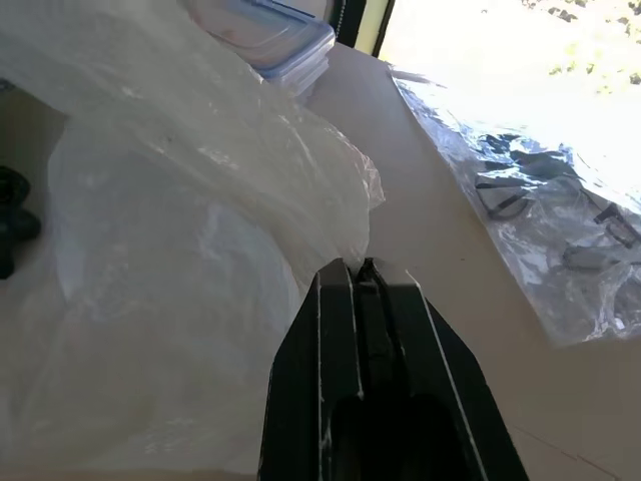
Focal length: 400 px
* **camera depth of point <363, 214>:** 10.1 cm
* **Distance (point <363, 214>, point <421, 294>):** 3.4 cm
* **farther from lens, point <408, 74> or point <272, 206>:** Point <408, 74>
* **point <421, 294> vs point <301, 70> nearer camera:** Point <421, 294>
* **distance from camera to point <104, 289>:** 17.1 cm
* **point <61, 367> depth value:** 17.2 cm
* **direct distance point <272, 206>–point <61, 367>:** 13.3 cm
* **range point <104, 289> to point <301, 70>:** 20.7 cm
